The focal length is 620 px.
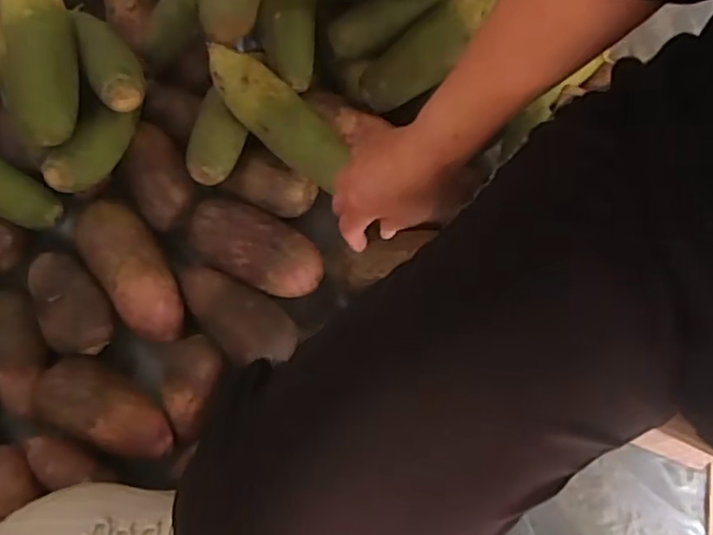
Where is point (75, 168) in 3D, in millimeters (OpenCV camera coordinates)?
(-277, -97, 596)

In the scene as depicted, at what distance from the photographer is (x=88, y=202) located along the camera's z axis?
0.678m

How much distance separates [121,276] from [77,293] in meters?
0.049

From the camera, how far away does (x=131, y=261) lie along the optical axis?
62.9 centimetres

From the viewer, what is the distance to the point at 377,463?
257 mm

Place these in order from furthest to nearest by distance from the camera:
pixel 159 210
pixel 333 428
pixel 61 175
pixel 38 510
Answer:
pixel 159 210
pixel 61 175
pixel 38 510
pixel 333 428

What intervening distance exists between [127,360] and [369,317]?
17.26 inches

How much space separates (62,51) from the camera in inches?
23.14

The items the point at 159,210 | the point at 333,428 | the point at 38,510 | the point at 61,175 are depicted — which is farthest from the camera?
the point at 159,210

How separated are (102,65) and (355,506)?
522 mm

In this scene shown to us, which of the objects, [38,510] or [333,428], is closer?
[333,428]

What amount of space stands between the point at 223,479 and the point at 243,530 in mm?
22

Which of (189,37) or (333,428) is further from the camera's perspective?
(189,37)

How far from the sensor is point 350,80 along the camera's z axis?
2.346ft

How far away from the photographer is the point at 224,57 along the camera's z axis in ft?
2.036

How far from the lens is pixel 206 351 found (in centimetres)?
61.8

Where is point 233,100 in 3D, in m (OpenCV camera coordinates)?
(-0.124, -0.168, 0.619)

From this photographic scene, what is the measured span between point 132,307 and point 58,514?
0.668ft

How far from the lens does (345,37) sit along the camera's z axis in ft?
2.149

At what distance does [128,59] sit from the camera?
0.606 meters

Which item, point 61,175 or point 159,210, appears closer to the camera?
point 61,175

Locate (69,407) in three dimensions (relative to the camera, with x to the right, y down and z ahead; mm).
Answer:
(-283, 138, 596)

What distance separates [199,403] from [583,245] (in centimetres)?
41.2
